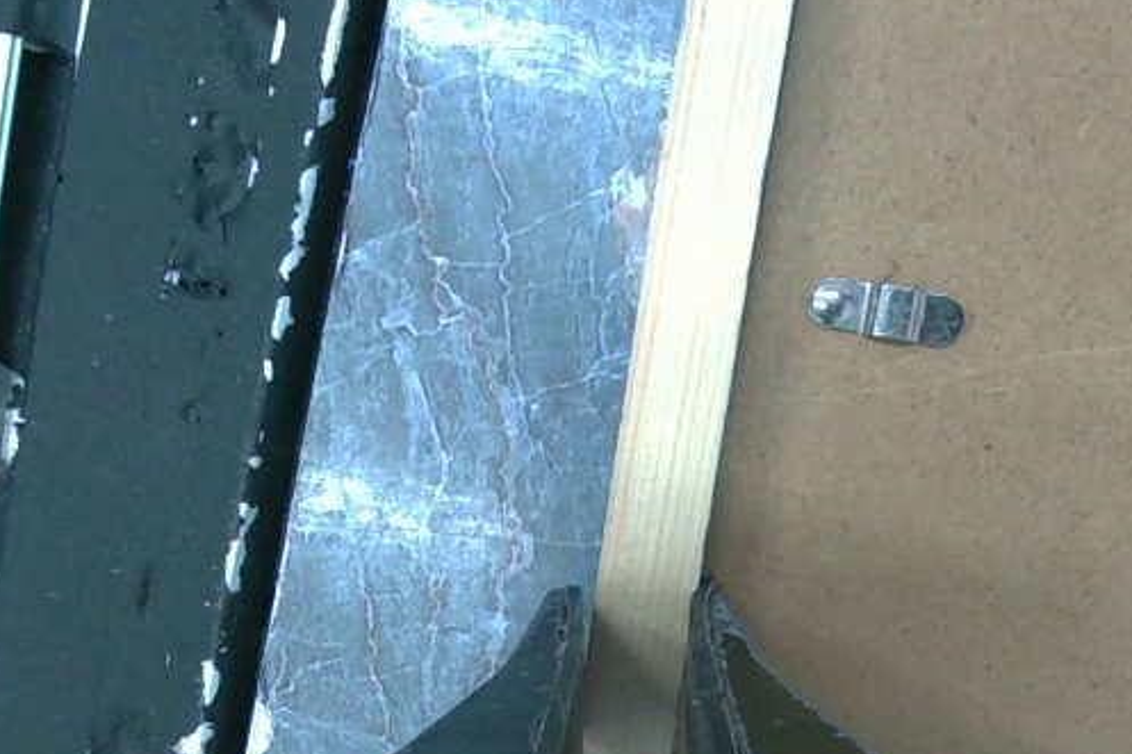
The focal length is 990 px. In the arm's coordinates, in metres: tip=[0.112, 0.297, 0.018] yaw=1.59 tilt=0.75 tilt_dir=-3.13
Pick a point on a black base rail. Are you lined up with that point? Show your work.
Black base rail: pixel (101, 292)
Where the gripper would land if lowered vertically: (640, 610)
Gap right in the picture ≈ -0.086 m
Gap up in the picture ≈ 0.048 m
Picture right, in the arm's axes = (cos(yaw), sin(yaw)) = (cos(1.59), sin(1.59)) = (-0.019, 1.000)
Picture up, in the arm's axes = (-sin(yaw), cos(yaw)) = (-1.000, -0.019)
Move = gap right × picture right + gap up × picture up = -0.086 × (-0.019, 1.000) + 0.048 × (-1.000, -0.019) = (-0.046, -0.087) m
New position = tip + move = (0.112, 0.297) + (-0.046, -0.087) = (0.066, 0.210) m
Distance to move = √((-0.046)² + (-0.087)²) = 0.098 m
Lined up (within 0.02 m)? 0.098 ≥ 0.02, so no
